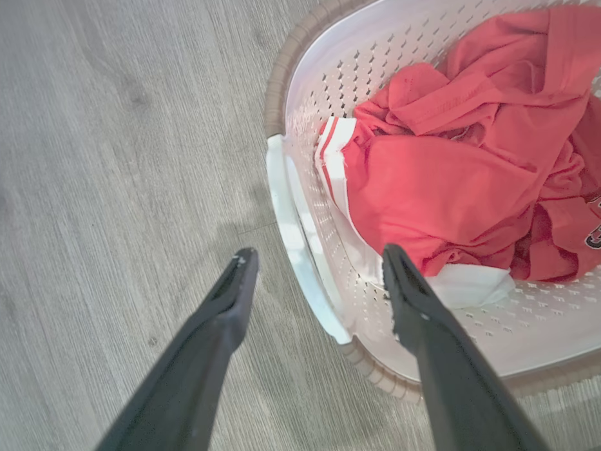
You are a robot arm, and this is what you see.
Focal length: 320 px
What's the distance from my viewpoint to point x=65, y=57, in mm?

359 mm

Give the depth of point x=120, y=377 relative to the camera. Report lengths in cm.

35.9 cm

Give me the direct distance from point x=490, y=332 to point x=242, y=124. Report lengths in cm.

29.1 cm

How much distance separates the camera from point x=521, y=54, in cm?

21.4 cm

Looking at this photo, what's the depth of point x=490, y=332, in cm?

20.4 cm

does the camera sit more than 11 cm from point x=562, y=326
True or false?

True

